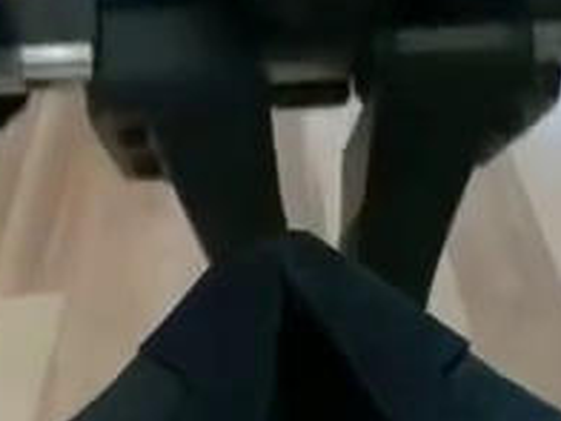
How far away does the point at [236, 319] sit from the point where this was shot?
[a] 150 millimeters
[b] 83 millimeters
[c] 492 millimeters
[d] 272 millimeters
[b] 83 millimeters
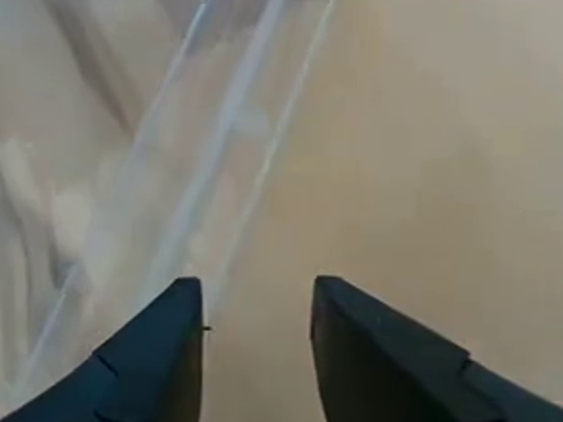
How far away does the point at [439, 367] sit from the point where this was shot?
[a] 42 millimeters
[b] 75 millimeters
[b] 75 millimeters
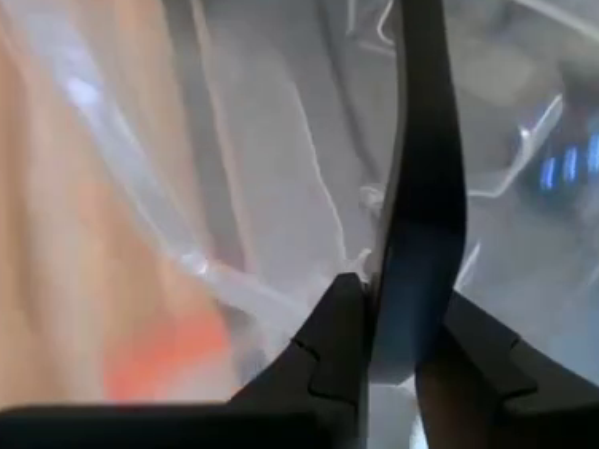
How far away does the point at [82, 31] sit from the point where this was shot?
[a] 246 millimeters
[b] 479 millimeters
[b] 479 millimeters
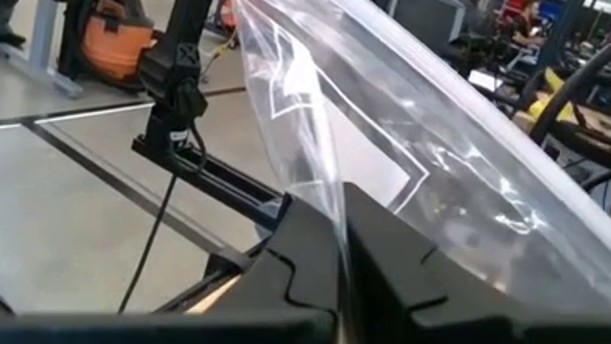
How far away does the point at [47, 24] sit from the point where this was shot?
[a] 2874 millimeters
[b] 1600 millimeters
[a] 2874 millimeters
